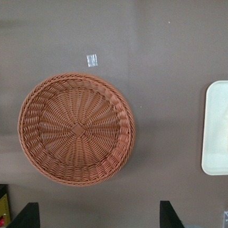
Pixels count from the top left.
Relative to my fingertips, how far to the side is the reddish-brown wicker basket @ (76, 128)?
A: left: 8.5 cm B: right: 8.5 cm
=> A: left: 8.5 cm
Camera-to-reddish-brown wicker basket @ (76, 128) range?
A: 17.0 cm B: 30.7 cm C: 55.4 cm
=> C: 55.4 cm
